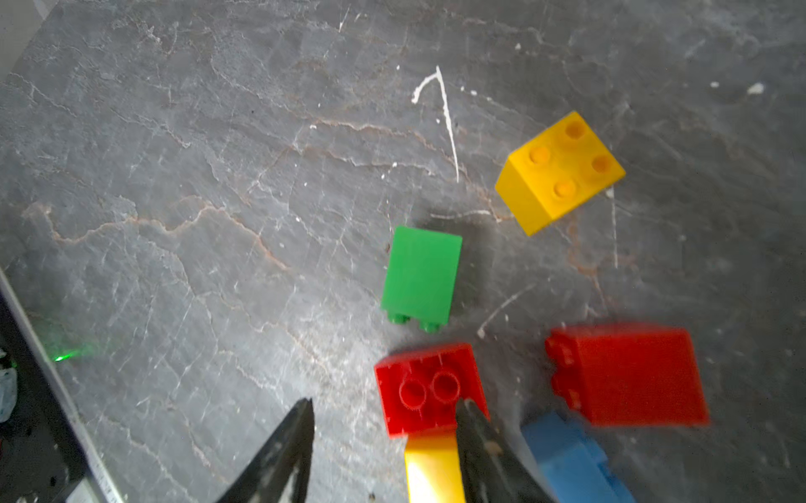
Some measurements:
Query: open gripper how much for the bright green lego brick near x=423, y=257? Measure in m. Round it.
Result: 0.03 meters
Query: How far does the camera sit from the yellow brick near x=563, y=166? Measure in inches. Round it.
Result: 5 inches
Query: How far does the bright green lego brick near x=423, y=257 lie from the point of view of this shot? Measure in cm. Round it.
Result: 13 centimeters
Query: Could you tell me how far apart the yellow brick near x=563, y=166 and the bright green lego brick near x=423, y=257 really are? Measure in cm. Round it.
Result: 7 centimeters
